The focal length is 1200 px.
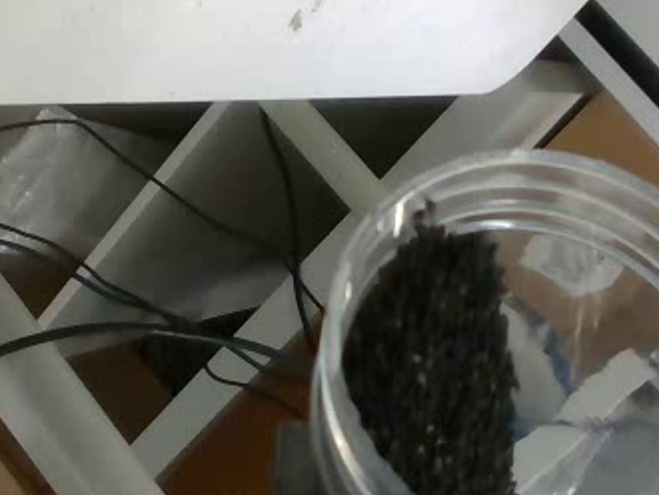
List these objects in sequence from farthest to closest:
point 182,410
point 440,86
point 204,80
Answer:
point 182,410, point 440,86, point 204,80

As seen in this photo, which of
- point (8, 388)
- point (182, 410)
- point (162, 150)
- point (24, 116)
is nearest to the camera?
point (8, 388)

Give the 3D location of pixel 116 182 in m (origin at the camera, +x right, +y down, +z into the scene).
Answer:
(-0.282, -0.086, 1.606)

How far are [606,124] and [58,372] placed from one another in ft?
2.332

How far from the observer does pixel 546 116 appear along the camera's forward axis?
122.0 centimetres

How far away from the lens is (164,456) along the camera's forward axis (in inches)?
51.33

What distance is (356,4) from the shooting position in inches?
20.24

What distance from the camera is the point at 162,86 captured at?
0.457 meters

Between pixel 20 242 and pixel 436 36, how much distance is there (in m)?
1.088

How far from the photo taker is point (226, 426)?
1.295m

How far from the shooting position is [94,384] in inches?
62.09

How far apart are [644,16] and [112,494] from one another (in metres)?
0.608

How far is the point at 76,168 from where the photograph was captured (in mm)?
1557

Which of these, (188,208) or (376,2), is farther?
(188,208)

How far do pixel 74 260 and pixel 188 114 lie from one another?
9.76 inches

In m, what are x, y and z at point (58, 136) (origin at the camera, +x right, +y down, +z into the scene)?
(-0.335, -0.137, 1.506)

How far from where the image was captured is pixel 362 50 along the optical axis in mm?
553

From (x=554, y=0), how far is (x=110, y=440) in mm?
367

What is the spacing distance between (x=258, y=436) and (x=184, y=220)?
11.17 inches

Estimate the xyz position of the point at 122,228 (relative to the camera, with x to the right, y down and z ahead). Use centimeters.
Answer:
(-23.0, -2.1, 134.3)

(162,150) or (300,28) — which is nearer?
(300,28)

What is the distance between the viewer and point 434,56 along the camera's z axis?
61.9 cm
